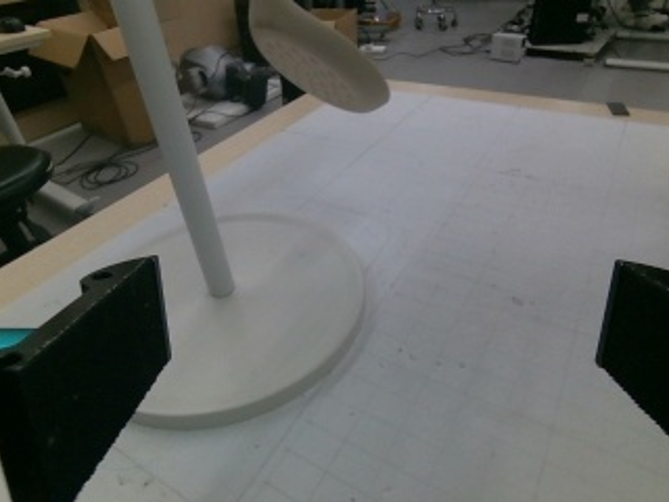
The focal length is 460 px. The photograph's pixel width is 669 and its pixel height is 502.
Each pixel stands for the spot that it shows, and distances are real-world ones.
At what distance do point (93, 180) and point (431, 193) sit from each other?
2.038m

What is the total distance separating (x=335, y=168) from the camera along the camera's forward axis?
1.658 feet

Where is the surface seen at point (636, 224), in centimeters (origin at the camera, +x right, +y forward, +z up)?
(26.0, 38.7, 2.3)

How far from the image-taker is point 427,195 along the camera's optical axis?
0.446 m

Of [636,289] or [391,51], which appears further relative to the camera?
[391,51]

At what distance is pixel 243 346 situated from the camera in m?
0.292

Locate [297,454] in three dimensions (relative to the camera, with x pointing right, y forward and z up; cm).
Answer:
(-2.0, 24.2, -10.9)

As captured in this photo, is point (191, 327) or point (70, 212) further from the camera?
point (70, 212)

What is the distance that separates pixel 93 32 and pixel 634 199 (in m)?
2.345

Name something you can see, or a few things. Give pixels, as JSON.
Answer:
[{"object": "spoon bowl", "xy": [318, 51]}]

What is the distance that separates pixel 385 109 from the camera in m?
0.640

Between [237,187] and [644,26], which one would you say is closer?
[237,187]

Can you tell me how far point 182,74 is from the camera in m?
2.751

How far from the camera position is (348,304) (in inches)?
12.47

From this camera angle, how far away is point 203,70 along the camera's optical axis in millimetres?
2703

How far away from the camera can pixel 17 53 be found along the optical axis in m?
2.154

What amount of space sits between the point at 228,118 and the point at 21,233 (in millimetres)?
1605

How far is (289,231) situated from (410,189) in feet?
0.460
